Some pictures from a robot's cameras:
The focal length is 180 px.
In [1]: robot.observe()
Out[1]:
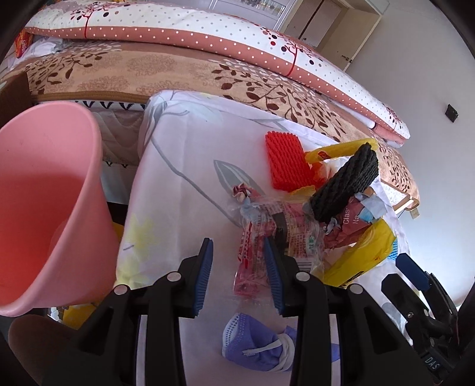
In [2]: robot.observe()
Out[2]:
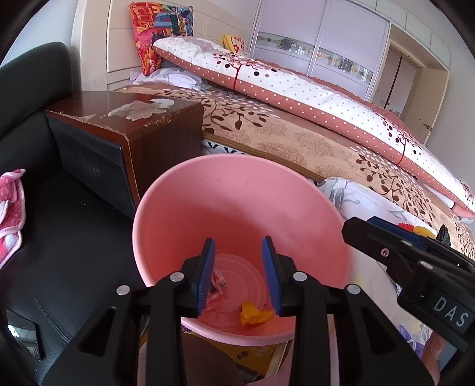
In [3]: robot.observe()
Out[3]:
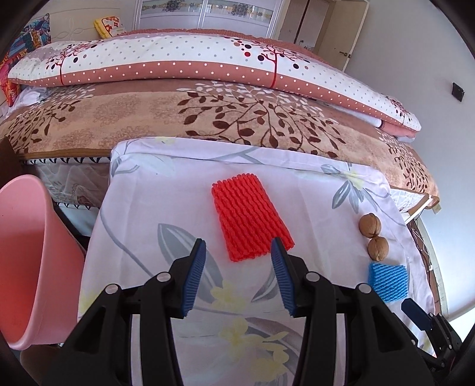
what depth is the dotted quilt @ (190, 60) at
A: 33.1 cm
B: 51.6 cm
A: 33.1 cm
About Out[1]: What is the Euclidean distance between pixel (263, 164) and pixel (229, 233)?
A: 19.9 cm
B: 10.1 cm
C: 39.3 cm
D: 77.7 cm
B: 10.1 cm
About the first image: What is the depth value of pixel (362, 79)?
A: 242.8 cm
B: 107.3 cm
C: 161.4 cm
C: 161.4 cm
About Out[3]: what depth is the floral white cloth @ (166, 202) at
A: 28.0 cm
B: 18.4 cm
B: 18.4 cm
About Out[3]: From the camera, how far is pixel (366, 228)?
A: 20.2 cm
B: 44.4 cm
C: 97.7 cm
A: 20.2 cm
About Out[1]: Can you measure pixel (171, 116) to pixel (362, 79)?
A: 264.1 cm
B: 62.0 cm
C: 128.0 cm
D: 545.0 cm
A: 264.1 cm
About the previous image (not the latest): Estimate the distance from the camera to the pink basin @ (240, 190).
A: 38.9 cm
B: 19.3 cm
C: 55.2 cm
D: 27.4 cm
D: 27.4 cm
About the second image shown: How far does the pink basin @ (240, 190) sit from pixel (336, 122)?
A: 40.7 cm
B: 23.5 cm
A: 40.7 cm
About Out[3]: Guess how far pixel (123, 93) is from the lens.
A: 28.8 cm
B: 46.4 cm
A: 28.8 cm
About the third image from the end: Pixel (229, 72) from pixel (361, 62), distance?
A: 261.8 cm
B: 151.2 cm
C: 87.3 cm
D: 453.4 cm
A: 261.8 cm
